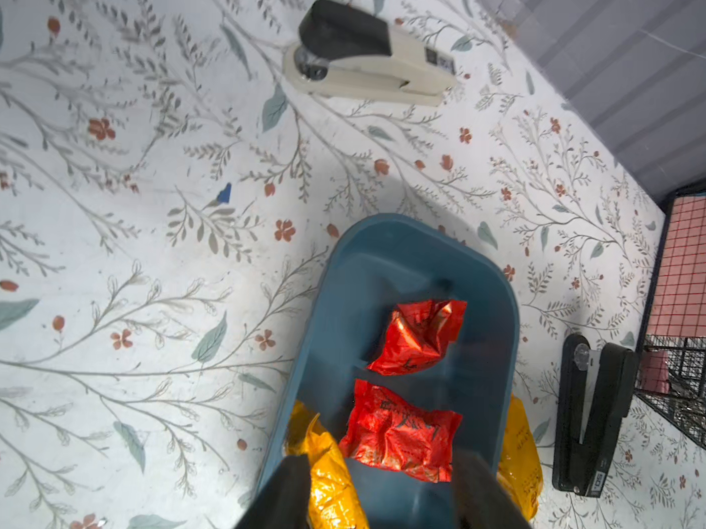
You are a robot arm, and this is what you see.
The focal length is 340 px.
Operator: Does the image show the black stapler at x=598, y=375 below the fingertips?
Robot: No
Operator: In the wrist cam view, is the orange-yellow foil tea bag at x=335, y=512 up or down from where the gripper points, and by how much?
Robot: Down: 12.0 cm
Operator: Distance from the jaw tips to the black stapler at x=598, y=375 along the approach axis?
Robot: Around 20.7 cm
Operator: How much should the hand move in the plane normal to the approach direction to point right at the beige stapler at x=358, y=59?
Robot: Left: 1.3 cm, up: 11.4 cm
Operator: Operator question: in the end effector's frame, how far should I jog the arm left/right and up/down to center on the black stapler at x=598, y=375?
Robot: Right: 23.1 cm, down: 15.1 cm
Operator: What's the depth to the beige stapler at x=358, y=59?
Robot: Around 25.8 cm
